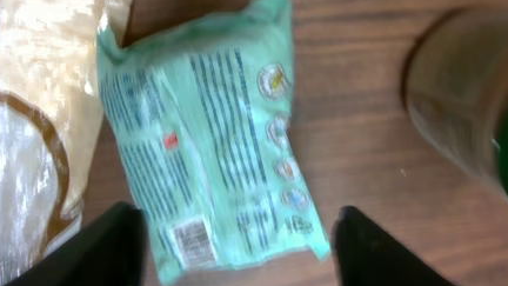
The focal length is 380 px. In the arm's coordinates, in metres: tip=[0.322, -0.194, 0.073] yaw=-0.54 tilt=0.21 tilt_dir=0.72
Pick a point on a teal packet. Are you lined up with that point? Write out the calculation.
Teal packet: at (196, 85)
Where the gripper would land: (226, 143)
Offset right in the image ≈ -0.010 m
Offset up in the image ≈ 0.023 m
Image right, in the arm's axes = (cos(yaw), sin(yaw)) = (cos(-0.54), sin(-0.54)) = (0.858, -0.514)
Image up, in the arm's axes = (-sin(yaw), cos(yaw)) = (0.514, 0.858)
Move = offset right × image right + offset up × image up = -0.010 × (0.858, -0.514) + 0.023 × (0.514, 0.858) = (0.003, 0.025) m
Target = tip + move = (0.322, -0.194) + (0.003, 0.025) = (0.325, -0.169) m
Distance to move = √(0.003² + 0.025²) = 0.025 m
Lined up (within 0.02 m)? 0.025 ≥ 0.02, so no
